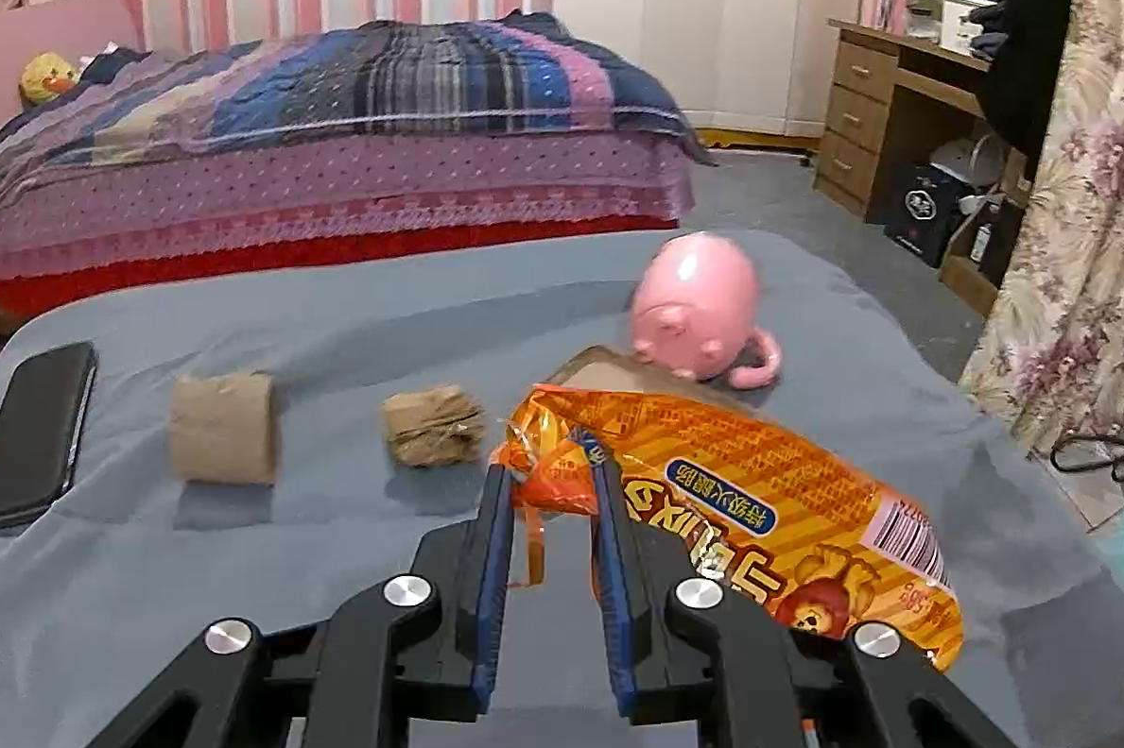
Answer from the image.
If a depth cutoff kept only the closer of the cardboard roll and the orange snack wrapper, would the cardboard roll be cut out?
yes

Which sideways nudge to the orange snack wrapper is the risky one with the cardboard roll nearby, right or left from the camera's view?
left

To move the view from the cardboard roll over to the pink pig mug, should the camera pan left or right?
right

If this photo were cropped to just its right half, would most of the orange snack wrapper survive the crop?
yes

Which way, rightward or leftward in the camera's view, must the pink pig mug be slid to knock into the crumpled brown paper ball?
leftward

